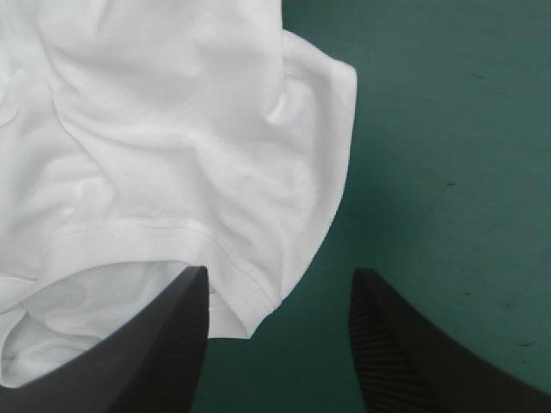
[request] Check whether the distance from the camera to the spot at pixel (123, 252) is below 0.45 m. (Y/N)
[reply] Y
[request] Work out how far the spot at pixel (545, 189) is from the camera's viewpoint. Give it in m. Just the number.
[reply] 0.212
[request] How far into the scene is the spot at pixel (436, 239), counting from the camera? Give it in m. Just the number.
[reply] 0.224
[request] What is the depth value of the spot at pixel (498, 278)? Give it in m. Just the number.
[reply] 0.222
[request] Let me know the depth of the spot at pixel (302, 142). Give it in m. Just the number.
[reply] 0.224
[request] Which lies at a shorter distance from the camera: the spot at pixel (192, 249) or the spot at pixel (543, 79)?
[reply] spot at pixel (543, 79)
